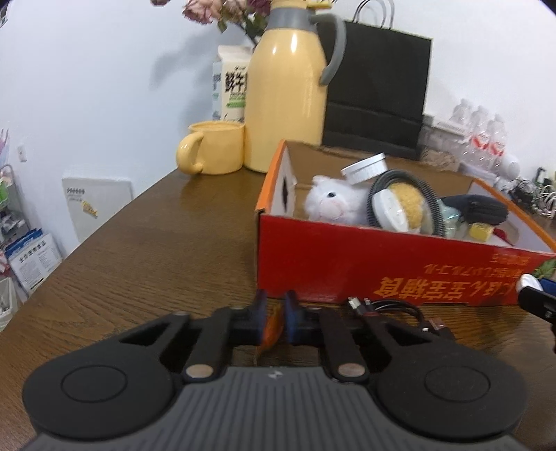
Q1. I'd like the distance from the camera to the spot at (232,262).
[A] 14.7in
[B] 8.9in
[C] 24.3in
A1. B

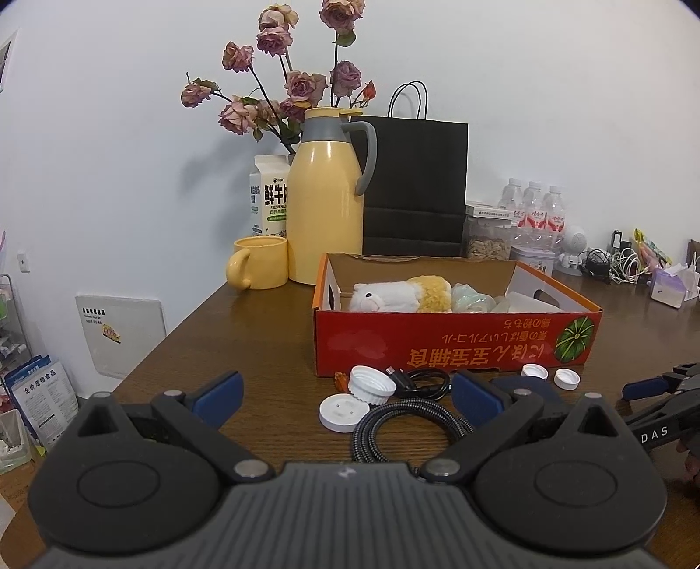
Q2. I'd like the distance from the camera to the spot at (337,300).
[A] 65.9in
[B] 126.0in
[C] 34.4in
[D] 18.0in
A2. D

